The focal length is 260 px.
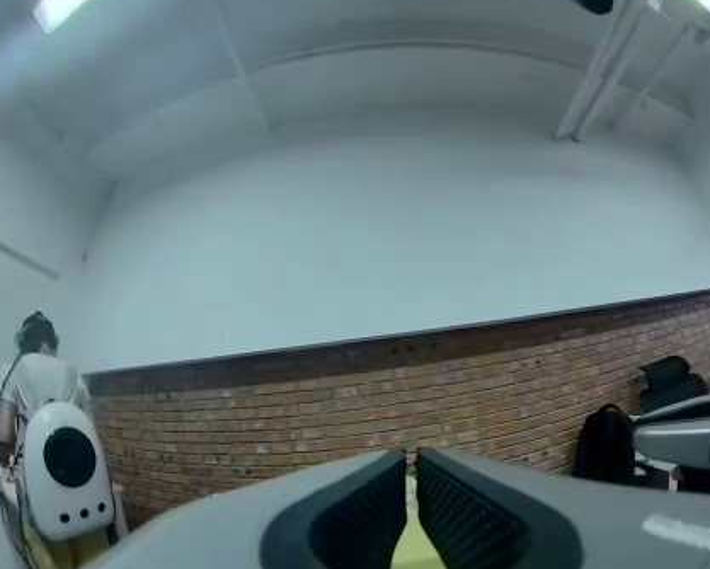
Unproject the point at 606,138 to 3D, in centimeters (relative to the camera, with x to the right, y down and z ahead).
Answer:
(208.1, -139.1, 148.3)

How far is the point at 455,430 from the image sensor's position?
3.272ft

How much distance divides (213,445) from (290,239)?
3.830 ft

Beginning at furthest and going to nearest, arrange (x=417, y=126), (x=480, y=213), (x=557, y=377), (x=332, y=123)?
(x=332, y=123)
(x=417, y=126)
(x=480, y=213)
(x=557, y=377)

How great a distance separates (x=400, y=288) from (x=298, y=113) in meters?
1.575

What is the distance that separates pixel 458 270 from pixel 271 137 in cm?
161.7

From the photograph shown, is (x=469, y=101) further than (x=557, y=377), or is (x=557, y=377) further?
(x=469, y=101)

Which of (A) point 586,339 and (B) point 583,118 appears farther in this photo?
(B) point 583,118

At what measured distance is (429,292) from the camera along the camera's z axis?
1150mm

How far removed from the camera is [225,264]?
1.390 metres

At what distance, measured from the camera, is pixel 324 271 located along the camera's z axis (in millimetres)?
1274

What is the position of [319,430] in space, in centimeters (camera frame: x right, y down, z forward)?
(-18.9, 68.2, 110.6)

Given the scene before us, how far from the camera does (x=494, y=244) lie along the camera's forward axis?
1202mm

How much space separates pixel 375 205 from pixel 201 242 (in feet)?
3.414

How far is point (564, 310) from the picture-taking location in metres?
1.018

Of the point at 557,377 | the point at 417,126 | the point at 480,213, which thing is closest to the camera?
the point at 557,377

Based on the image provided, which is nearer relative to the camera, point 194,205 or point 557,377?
point 557,377

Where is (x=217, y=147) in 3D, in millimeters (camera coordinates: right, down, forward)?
(-1084, -1075, 1866)

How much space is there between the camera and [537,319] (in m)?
1.139

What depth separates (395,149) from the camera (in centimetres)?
155.6

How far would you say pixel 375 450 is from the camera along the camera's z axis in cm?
102.4

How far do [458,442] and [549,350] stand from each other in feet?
2.214

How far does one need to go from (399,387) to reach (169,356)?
122.3 centimetres
